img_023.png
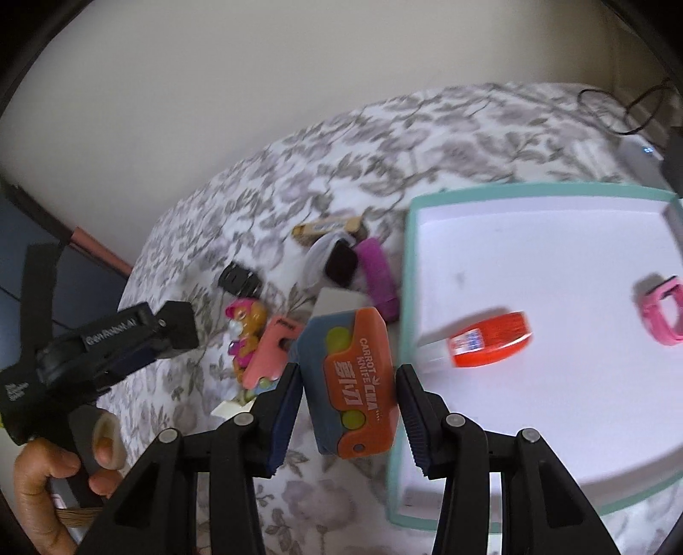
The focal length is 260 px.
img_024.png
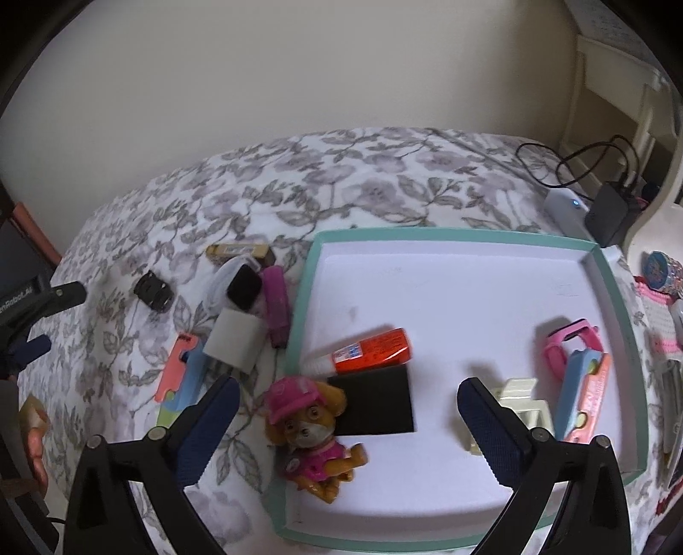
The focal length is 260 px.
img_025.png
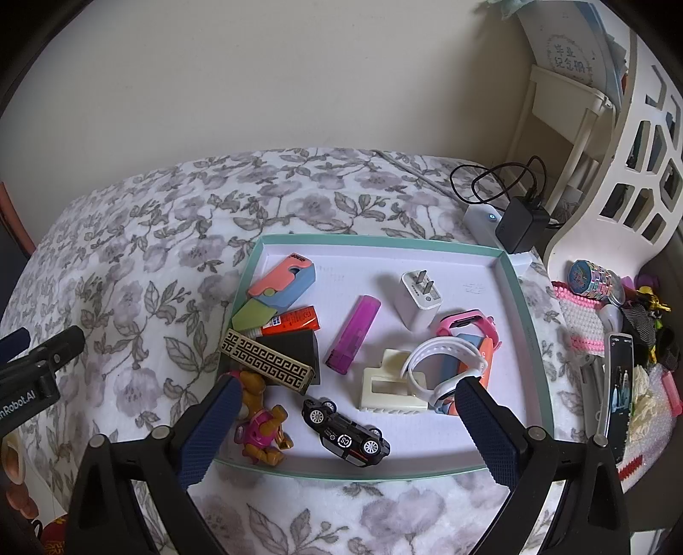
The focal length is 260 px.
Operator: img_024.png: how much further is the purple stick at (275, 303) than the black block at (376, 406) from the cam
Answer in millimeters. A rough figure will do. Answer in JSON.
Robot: {"value_mm": 77}
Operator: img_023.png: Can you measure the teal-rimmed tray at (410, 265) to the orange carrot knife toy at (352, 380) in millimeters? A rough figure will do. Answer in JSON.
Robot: {"value_mm": 102}
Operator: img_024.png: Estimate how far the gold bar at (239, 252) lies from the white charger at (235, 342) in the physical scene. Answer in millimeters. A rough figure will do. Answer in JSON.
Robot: {"value_mm": 99}
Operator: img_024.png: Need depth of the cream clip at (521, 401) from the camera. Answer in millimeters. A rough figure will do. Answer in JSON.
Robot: {"value_mm": 131}
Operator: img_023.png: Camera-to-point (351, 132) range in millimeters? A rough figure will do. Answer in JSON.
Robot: {"value_mm": 345}
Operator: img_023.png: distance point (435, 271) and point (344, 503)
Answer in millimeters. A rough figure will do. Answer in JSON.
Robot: {"value_mm": 192}
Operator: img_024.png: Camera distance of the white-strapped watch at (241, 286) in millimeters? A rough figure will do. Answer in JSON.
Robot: {"value_mm": 218}
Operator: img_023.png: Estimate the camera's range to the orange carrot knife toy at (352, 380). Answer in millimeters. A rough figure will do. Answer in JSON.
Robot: {"value_mm": 109}
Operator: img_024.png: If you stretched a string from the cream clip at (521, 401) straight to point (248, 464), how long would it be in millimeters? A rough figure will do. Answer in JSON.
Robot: {"value_mm": 195}
